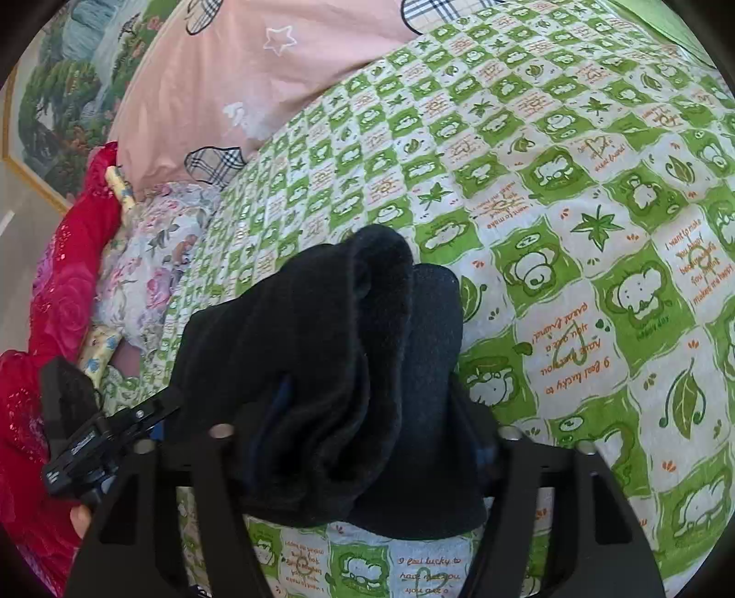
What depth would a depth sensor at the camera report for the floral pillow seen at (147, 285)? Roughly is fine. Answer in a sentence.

The floral pillow seen at (147, 285) sits 47 cm from the camera.

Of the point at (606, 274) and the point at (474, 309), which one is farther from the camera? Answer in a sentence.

When the point at (474, 309) and the point at (606, 274) are compared by camera distance, the farther is the point at (474, 309).

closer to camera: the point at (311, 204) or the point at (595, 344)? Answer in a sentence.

Weighing the point at (311, 204) against the point at (595, 344) for camera distance, the nearer is the point at (595, 344).

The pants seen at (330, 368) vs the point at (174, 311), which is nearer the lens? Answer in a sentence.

Between the pants seen at (330, 368) and the point at (174, 311), the one closer to the camera is the pants seen at (330, 368).

